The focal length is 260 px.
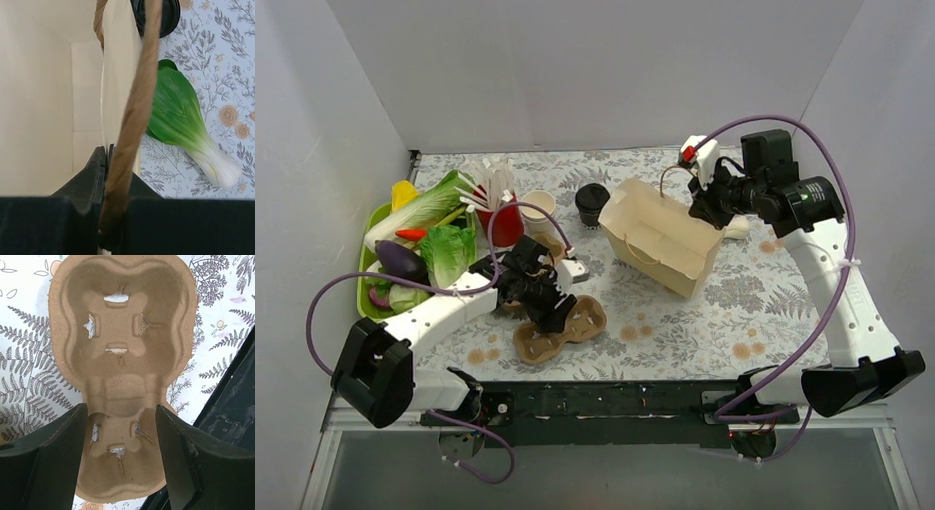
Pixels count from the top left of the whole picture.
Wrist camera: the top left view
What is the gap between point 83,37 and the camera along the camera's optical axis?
349mm

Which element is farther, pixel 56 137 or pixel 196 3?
pixel 196 3

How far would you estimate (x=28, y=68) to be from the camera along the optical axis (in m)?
0.277

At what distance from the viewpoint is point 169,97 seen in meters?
0.395

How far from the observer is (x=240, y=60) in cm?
49.5

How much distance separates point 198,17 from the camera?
1.560 feet

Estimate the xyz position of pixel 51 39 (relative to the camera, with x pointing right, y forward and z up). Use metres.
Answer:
(-0.095, 0.314, 0.109)

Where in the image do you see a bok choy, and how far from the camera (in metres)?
[183, 116], 0.406 metres

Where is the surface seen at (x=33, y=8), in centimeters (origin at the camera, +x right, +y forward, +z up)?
(-9.8, 26.0, 12.5)

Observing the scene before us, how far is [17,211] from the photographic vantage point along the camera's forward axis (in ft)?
0.106

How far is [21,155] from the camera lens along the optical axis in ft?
0.870

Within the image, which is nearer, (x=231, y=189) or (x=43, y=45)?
(x=43, y=45)

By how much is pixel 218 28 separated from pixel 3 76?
40.1 cm

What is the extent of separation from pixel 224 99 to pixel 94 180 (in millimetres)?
445

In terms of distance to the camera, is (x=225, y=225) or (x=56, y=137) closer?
(x=225, y=225)

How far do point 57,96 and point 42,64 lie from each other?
0.157 ft

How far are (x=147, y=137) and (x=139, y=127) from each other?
0.393 metres

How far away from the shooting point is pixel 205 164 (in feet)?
1.433
